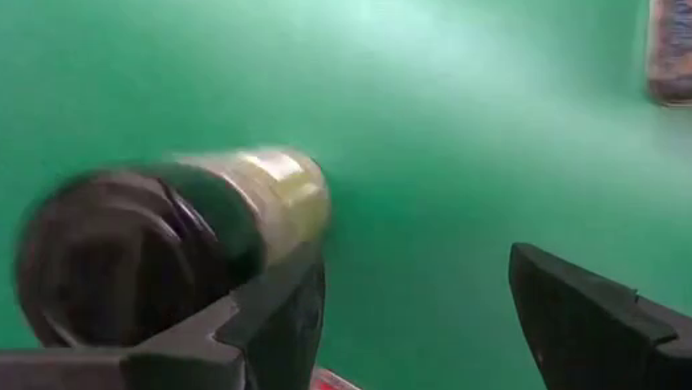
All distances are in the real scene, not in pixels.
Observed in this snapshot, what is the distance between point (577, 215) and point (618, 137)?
0.115ft

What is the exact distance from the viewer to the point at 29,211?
8.29 inches

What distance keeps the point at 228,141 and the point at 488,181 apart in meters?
0.111

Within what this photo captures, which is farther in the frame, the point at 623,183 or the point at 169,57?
the point at 169,57

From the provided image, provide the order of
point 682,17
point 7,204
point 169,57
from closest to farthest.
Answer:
point 682,17 < point 169,57 < point 7,204

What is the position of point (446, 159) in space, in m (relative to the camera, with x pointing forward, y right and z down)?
(0.176, 0.041, -0.015)

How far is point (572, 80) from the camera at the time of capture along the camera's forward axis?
0.163m

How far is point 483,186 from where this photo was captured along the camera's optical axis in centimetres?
17.5

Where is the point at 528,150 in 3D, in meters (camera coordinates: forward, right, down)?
(0.170, 0.074, -0.018)

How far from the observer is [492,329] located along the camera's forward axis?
0.604 feet

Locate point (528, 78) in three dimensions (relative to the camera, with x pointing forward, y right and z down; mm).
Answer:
(166, 72, -46)

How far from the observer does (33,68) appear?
199 millimetres

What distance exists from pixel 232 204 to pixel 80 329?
3.7 centimetres

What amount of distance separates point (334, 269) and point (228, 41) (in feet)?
0.349

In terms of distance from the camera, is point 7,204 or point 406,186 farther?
point 7,204

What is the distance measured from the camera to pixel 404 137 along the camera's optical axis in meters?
0.177

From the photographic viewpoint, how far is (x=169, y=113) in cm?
19.2

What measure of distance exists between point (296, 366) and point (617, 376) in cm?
5.4

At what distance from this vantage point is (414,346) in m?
0.191

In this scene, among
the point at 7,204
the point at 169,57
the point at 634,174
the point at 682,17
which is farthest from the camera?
the point at 7,204

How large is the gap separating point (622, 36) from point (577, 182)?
0.059 meters

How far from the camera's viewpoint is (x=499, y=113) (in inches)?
6.69

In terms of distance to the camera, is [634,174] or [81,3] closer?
[634,174]
